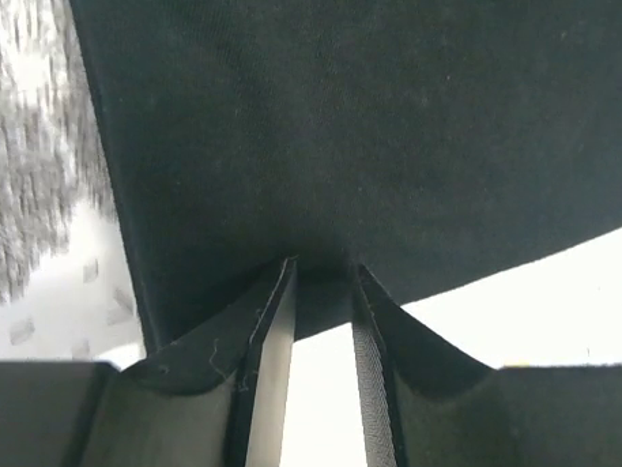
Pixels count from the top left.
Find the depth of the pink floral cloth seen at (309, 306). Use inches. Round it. not in frame
Are the camera and point (251, 75) separated by more than 10 inches? nope
Can you tell me whether point (97, 78) or point (492, 71) is closer to the camera? point (97, 78)
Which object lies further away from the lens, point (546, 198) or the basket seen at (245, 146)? not visible
What is the depth value of the cloth seen at (402, 82)? Use inches. Round it. 5
